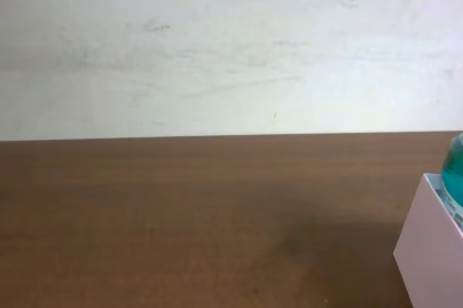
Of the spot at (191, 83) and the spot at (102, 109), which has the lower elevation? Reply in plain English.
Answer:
It's the spot at (102, 109).
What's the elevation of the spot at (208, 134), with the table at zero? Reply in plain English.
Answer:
Its height is 0.000 meters.
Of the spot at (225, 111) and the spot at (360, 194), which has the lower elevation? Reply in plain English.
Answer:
The spot at (360, 194) is lower.
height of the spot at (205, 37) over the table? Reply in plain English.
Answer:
Its height is 0.155 meters.
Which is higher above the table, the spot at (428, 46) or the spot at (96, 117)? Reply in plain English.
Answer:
The spot at (428, 46) is higher.
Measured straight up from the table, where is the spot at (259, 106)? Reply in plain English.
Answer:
Its height is 0.049 meters.
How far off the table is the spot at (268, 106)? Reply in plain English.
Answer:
It's 0.049 meters up.
